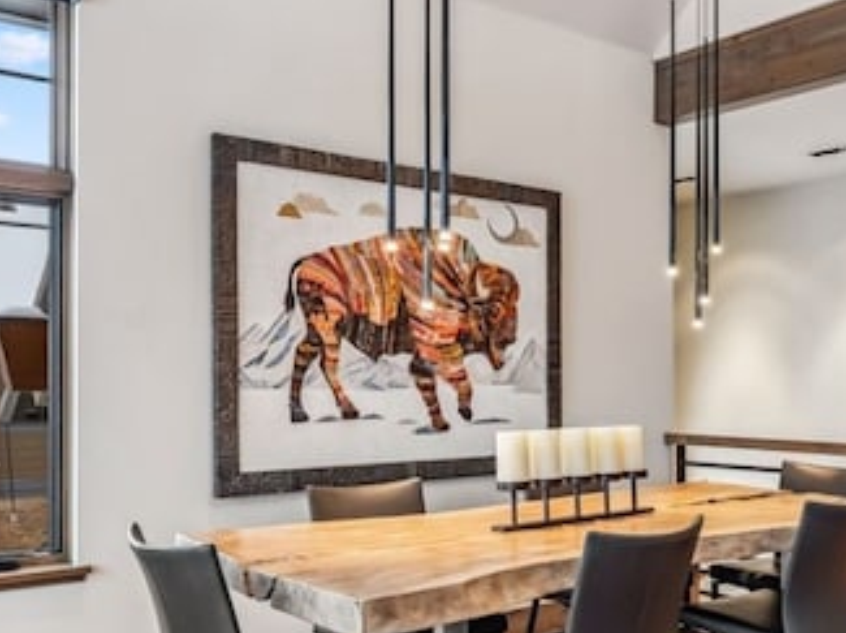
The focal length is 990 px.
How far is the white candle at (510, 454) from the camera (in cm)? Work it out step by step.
Endpoints: (511, 430), (513, 485)
True size ≈ 16.6 cm
Apparent size = √((513 - 511)² + (485 - 430)²) = 55 px
Distance from the camera = focal length × true size / apparent size = 990 × 16.6 / 55 = 298.8 cm
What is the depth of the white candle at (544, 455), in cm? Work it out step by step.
Endpoints: (543, 429), (547, 481)
True size ≈ 16.0 cm
Apparent size = √((547 - 543)² + (481 - 429)²) = 52 px
Distance from the camera = focal length × true size / apparent size = 990 × 16.0 / 52 = 304.6 cm
